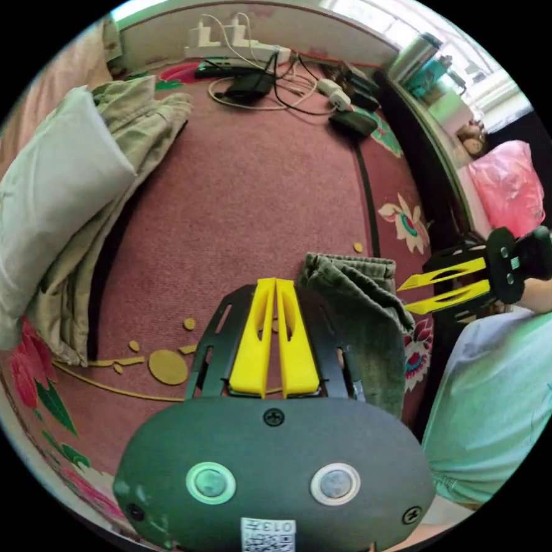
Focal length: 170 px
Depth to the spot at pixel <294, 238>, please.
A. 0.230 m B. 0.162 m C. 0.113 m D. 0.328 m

D

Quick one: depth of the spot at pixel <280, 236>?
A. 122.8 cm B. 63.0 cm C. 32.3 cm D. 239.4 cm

C

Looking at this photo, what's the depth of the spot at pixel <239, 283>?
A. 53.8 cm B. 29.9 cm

B

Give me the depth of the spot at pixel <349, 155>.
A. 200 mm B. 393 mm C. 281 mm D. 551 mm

B

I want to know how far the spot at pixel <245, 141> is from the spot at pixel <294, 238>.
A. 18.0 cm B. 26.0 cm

B

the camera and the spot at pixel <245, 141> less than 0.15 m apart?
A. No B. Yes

A

